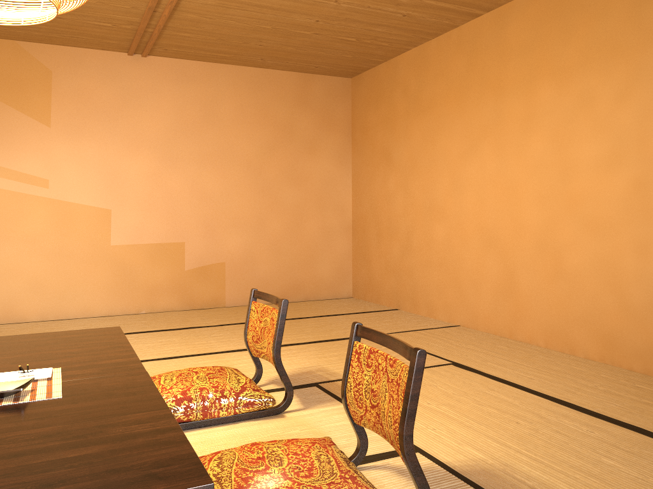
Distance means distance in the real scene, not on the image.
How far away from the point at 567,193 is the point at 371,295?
278 cm

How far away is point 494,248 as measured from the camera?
4396mm

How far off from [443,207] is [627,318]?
193 centimetres

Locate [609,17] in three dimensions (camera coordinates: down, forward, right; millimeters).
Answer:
(-1446, 3426, 1713)

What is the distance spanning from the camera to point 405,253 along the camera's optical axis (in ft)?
18.1

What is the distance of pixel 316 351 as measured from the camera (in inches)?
154

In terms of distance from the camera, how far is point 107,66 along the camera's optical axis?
5.29 m

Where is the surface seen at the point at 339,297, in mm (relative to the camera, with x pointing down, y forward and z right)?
(474, 6485, 150)

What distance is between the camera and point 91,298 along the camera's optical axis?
17.6ft

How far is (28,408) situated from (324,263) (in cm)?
477

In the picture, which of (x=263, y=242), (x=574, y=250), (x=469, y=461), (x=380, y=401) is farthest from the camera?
(x=263, y=242)

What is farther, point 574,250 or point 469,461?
point 574,250

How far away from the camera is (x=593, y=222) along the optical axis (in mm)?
3577

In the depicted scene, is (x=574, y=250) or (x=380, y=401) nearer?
(x=380, y=401)

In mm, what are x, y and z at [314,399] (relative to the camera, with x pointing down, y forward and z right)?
(733, 2879, -60)

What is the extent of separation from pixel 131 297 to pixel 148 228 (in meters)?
0.68

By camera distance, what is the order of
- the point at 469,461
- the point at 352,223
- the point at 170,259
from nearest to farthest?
the point at 469,461, the point at 170,259, the point at 352,223

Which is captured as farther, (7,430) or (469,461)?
(469,461)

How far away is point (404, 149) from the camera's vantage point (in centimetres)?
547

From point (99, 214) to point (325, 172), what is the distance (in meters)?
2.41

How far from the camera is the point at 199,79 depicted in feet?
18.6

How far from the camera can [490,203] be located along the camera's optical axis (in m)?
4.42

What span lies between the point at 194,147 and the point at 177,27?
1.31 m
